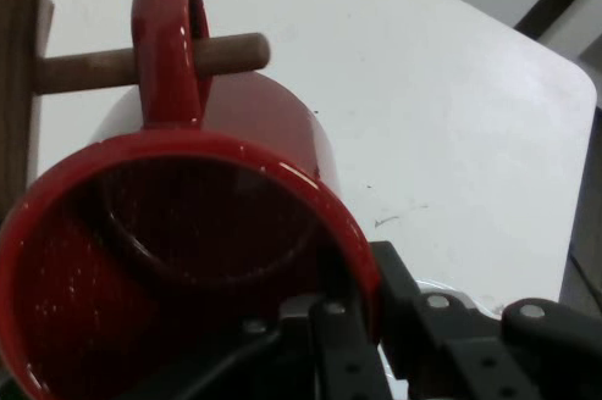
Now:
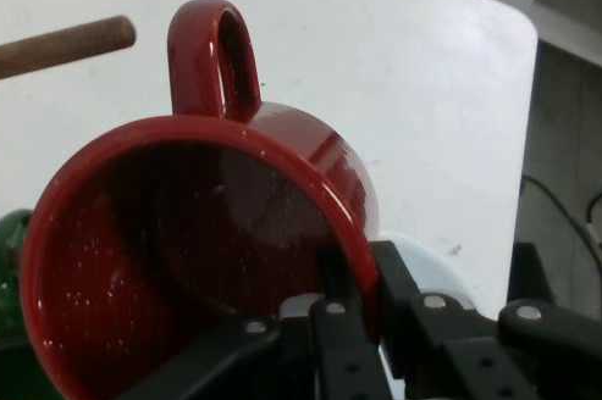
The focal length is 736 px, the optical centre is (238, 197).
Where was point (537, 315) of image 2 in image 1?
on the gripper
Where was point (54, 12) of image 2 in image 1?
[116, 8]
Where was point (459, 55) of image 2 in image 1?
[525, 106]
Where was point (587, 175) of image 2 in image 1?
out of view
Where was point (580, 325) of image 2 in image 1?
on the gripper
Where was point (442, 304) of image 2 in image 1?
on the gripper
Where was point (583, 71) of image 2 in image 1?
out of view
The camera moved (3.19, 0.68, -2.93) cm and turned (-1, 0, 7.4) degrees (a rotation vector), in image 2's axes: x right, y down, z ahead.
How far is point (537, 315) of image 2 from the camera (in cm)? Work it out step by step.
Match in image 1: it moves with the camera, so can't triangulate
Estimated depth ≈ 14.7 cm
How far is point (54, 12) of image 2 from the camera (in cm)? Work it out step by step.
Match in image 1: (116, 8)
Lens distortion: small
Corrected for the turn = (116, 8) rotated by (1, 0, -7.4) degrees = (91, 12)
Parallax in x = 91 − 54 = 37 px
Pixels from centre = 91 − 238 = -147 px
Depth = (focal length × move right − pixels from centre × move ahead) / parallax = (736 × 3.19 − (-147) × (-2.93)) / 37 = (2347.84 − 430.71) / 37 = 1917.13 / 37 = 51.8 cm
